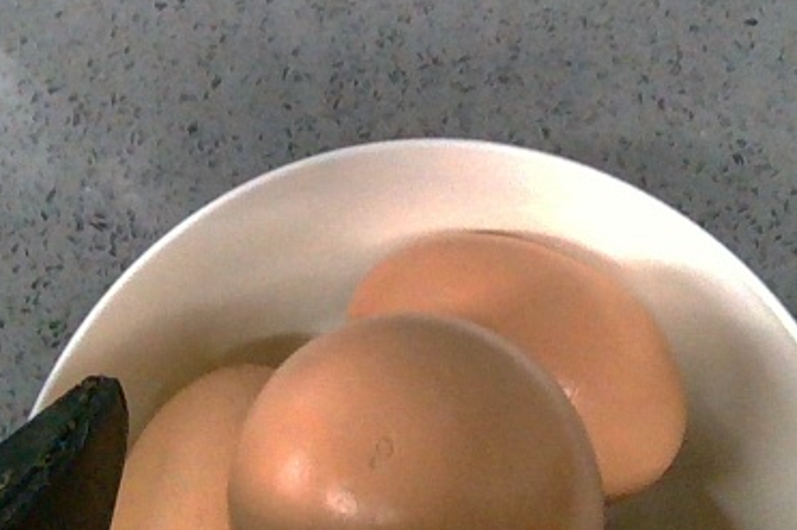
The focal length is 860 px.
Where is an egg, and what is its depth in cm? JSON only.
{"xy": [419, 498], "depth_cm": 8.1}
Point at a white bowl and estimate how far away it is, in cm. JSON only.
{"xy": [256, 273], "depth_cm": 14.0}
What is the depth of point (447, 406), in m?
0.08
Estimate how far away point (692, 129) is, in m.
0.19
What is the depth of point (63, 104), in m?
0.21
